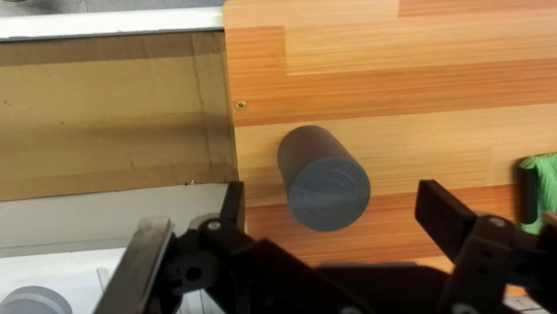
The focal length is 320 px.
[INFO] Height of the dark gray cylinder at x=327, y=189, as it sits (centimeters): 7.0
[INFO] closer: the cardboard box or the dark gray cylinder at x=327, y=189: dark gray cylinder
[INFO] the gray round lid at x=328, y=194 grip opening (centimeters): 4.1
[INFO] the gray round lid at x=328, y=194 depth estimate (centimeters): 15.8
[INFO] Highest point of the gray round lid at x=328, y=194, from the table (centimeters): 7.0
